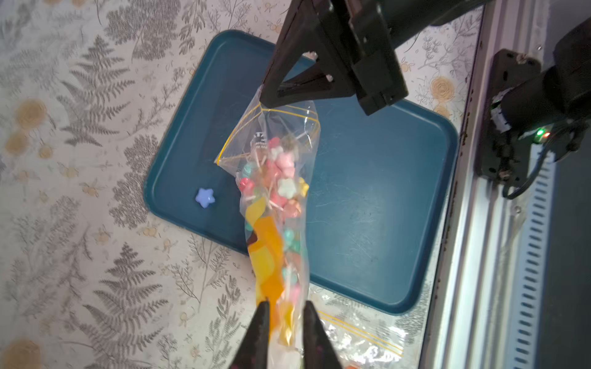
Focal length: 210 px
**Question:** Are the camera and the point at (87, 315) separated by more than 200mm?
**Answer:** Yes

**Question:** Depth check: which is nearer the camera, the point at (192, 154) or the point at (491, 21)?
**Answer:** The point at (192, 154)

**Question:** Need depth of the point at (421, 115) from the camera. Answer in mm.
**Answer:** 304mm

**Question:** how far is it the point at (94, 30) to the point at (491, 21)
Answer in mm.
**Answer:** 606mm

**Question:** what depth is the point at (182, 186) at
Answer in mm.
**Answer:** 272mm

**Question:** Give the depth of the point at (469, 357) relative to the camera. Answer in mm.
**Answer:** 262mm

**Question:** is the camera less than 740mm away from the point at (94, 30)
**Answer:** Yes

